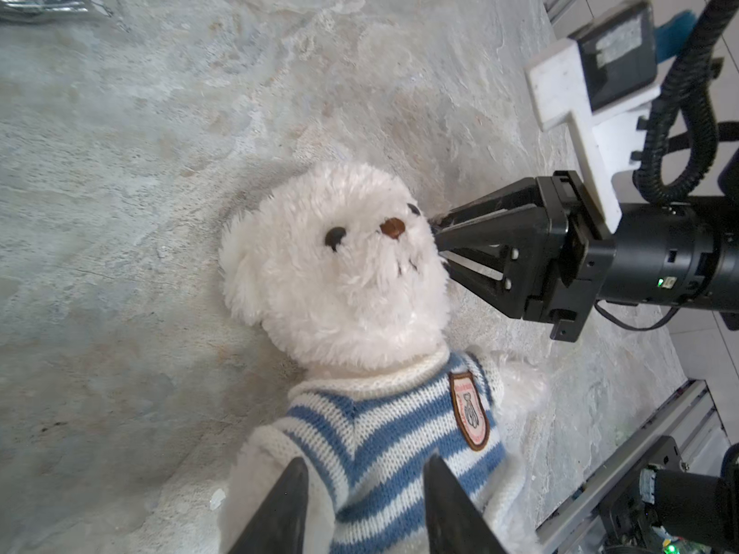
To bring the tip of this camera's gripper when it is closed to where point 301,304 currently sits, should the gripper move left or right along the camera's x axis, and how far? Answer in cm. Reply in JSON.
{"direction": "left", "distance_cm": 3.4}

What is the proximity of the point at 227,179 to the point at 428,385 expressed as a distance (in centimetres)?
18.4

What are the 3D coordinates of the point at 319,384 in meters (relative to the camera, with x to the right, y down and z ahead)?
(-0.024, 0.048, 0.145)

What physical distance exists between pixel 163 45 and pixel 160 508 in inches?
10.76

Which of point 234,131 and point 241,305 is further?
point 234,131

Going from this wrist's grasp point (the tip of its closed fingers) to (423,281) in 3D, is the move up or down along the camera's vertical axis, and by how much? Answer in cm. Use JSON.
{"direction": "up", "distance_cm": 5.3}

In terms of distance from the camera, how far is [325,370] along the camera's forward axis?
0.516 ft

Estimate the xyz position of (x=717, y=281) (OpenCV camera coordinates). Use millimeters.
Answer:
(182, 2, 164)

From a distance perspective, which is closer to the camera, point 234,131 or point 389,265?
point 389,265

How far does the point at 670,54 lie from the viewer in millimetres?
142

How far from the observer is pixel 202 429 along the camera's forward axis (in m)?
0.168

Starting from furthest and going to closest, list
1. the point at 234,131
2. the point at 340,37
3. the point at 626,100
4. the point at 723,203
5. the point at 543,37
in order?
the point at 543,37, the point at 340,37, the point at 234,131, the point at 723,203, the point at 626,100

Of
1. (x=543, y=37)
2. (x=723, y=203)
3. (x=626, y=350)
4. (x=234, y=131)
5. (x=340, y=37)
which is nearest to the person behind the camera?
(x=723, y=203)

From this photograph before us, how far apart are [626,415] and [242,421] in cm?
46.9

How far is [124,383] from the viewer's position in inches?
6.21

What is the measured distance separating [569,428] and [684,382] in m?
0.358

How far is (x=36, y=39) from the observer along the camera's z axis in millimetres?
185

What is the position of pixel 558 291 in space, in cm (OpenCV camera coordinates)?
(10.2, 0.8, 16.8)

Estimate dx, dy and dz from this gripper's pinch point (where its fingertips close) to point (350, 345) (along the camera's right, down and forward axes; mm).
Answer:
(-8, -23, 62)

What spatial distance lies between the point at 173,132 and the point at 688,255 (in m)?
0.312

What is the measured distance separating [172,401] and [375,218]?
144 mm

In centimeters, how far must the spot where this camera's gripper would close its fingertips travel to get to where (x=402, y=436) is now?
4.8

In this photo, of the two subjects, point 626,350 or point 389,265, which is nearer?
point 389,265

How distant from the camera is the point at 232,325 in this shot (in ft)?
0.628

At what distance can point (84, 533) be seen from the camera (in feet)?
0.440

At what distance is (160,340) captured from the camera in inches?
6.74

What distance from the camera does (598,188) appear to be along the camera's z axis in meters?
0.160
